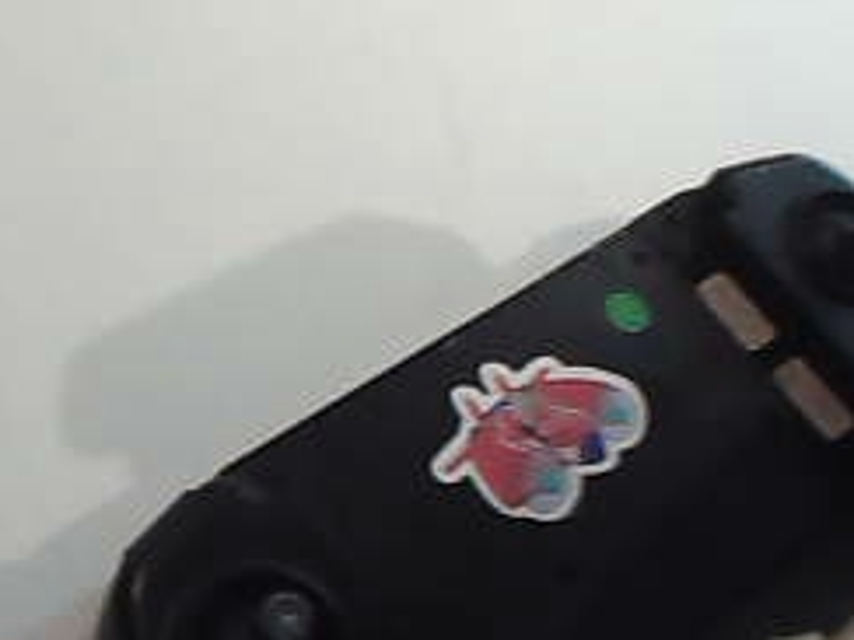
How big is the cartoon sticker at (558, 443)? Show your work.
Actual span: about 3.6 cm
Opposite edges: (455, 411), (615, 461)
Span in pixels = sqrt((615 - 455)^2 + (461 - 411)^2) = 168 px
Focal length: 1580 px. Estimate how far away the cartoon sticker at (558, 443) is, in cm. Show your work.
Distance = focal length * actual span / span in pixels = 1580 * 3.6 / 168 = 33.9 cm
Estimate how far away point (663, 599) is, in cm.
31.9
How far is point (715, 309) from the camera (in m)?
0.365
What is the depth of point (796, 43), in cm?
44.8
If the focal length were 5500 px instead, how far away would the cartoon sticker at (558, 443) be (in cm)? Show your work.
Distance = focal length * actual span / span in pixels = 5500 * 3.6 / 168 = 117.9 cm
